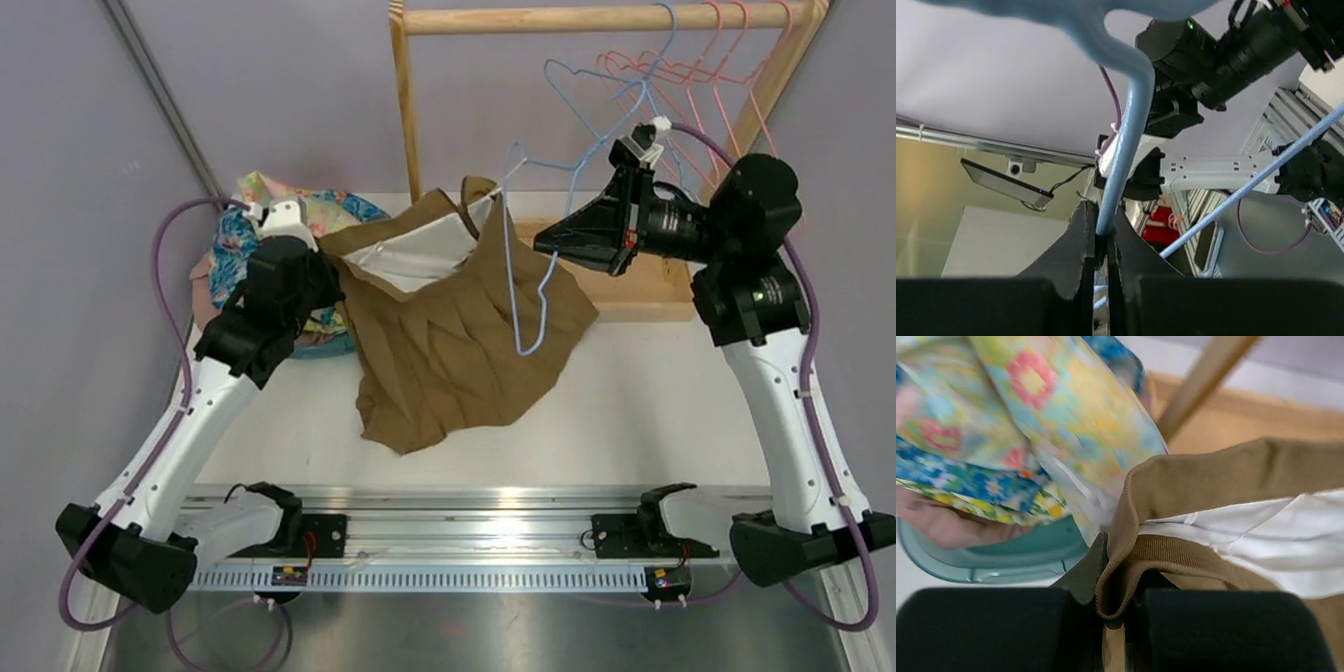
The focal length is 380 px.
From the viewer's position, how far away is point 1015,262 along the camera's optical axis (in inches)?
104.35

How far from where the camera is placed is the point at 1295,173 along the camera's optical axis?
0.621m

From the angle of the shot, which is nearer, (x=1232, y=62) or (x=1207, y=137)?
(x=1232, y=62)

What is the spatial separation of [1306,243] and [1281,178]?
0.199 meters

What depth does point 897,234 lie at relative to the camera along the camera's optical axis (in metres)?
3.216

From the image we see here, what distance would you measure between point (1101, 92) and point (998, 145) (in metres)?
0.282

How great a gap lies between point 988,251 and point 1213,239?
2073 millimetres

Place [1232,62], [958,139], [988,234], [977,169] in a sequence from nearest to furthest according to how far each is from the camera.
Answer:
1. [1232,62]
2. [977,169]
3. [958,139]
4. [988,234]

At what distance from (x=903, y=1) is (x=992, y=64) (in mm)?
205

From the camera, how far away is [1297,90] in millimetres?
865

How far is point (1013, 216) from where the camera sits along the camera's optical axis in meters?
3.025

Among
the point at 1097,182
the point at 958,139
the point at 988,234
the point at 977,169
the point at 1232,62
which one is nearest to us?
the point at 1232,62

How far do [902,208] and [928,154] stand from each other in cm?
61.9

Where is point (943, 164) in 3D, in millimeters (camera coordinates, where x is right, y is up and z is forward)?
(-1365, 30, 2855)

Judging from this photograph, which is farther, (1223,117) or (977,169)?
(1223,117)

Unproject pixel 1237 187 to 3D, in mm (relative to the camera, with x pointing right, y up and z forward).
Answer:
(197, -32, 641)

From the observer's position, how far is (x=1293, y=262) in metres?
0.767

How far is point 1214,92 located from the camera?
395 millimetres

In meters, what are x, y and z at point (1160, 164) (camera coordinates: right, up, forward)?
(0.065, 0.007, 0.627)

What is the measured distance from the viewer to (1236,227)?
974 mm

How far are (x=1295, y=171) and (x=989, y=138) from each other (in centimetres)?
67.1

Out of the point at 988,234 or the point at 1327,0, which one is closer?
the point at 1327,0

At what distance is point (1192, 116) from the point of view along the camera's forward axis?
42.4 centimetres
